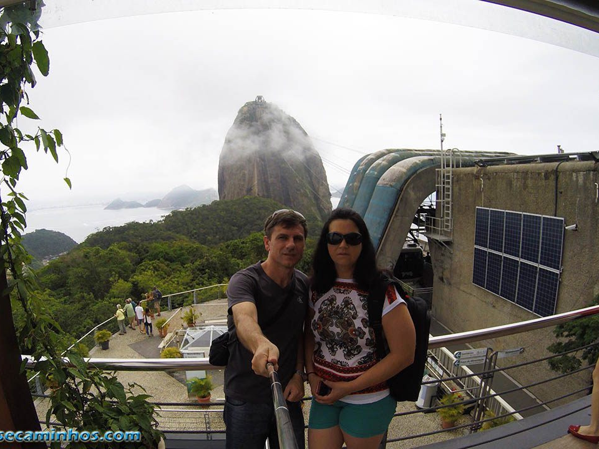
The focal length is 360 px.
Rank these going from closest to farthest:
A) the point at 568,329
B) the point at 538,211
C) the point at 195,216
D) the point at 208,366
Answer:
1. the point at 208,366
2. the point at 568,329
3. the point at 538,211
4. the point at 195,216

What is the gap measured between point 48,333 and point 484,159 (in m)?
12.9

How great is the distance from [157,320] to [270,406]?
11.3 metres

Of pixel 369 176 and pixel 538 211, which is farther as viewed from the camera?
pixel 369 176

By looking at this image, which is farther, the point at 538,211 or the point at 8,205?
the point at 538,211

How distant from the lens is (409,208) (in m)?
13.7

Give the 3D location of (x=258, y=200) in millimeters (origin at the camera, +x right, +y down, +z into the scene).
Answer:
(-3759, -2106, 31609)

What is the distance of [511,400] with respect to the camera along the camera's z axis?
9.49 metres

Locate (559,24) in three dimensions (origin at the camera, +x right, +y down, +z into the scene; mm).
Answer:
(983, -767, 1494)

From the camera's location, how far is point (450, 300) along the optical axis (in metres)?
13.6

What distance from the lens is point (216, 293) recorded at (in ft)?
51.4

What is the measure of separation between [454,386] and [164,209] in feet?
136

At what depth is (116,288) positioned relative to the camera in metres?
17.3

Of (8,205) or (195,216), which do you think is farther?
(195,216)

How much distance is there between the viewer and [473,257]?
39.6 feet

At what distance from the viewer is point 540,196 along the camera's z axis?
381 inches

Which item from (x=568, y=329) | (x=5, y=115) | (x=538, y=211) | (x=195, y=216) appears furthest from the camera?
(x=195, y=216)

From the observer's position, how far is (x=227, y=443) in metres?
1.24

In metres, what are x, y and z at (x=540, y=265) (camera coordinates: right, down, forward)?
(5.95, 1.02, 9.71)

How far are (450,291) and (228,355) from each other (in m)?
13.6

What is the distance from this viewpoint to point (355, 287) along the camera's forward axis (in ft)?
4.04

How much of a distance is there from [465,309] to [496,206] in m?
3.80

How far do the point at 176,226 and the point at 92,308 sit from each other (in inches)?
526
